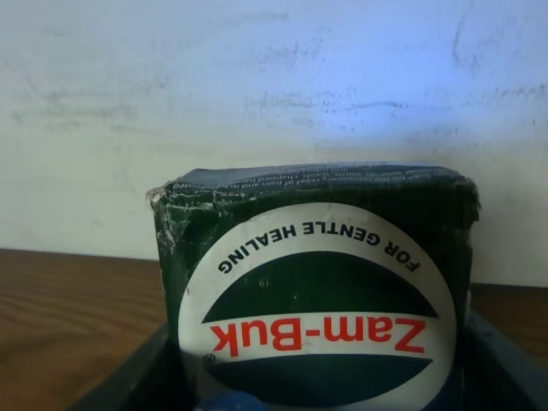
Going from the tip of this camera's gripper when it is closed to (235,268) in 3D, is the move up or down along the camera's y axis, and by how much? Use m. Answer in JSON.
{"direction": "up", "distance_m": 0.023}

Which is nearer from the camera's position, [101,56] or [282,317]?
[282,317]

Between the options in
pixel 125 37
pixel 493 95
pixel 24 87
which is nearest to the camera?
pixel 493 95

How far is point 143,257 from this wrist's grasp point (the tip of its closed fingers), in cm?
25.9

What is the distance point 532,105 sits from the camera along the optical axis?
5.78 inches

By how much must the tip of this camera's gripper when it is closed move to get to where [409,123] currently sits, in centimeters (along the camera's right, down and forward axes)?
(5.6, -7.3, 7.6)

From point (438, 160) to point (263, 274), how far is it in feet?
0.477

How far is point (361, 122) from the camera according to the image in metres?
0.177

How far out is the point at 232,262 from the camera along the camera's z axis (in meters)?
0.068

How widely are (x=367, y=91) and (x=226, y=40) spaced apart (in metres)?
0.067

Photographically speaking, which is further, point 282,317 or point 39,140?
point 39,140

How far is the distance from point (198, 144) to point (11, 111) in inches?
4.83

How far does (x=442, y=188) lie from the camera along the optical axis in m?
0.064

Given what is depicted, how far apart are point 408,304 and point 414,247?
1.1 centimetres

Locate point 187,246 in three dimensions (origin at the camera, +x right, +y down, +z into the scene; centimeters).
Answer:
(-1.6, 0.7, 7.0)

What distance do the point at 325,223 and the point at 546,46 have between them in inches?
5.17

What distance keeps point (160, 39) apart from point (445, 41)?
0.127 m

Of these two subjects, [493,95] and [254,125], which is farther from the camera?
[254,125]

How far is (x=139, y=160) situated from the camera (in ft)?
0.795

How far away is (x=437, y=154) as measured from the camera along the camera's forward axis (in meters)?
0.177

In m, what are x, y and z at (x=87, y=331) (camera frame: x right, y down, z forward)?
(-0.140, 0.095, 0.291)

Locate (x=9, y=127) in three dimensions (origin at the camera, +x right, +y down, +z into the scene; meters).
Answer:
(-0.170, -0.051, 0.253)

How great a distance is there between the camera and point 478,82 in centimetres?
14.7

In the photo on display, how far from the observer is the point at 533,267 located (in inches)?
8.42

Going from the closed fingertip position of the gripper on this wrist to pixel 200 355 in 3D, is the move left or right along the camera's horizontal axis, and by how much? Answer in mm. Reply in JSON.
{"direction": "left", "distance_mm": 22}

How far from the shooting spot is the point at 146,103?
0.206 metres

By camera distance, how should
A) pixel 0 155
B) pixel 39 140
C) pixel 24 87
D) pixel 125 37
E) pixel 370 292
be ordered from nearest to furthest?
pixel 370 292 < pixel 125 37 < pixel 24 87 < pixel 39 140 < pixel 0 155
